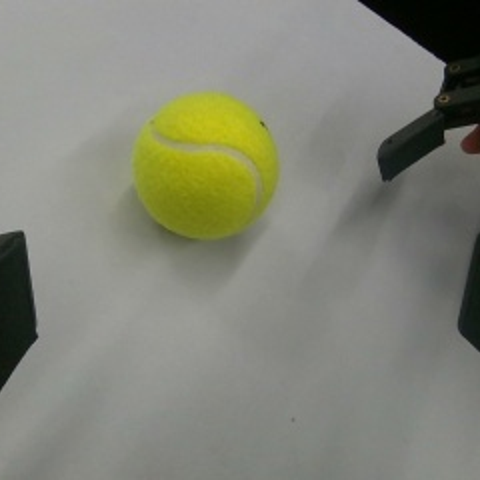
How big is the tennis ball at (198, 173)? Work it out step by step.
Physical span ≈ 6.2 cm
Opposite edges: (154, 218), (257, 114)
Span in the image = √((257 - 154)² + (218 - 114)²) = 146 px
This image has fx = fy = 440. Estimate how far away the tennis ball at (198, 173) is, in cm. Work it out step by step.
Distance from the camera = focal length × physical span / span in the image = 440 × 6.2 / 146 = 18.7 cm
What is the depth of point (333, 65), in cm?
33.2
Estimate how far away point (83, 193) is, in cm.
21.4
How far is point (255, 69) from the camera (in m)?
0.30
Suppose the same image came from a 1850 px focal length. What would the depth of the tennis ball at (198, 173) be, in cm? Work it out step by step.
Distance from the camera = focal length × physical span / span in the image = 1850 × 6.2 / 146 = 78.6 cm
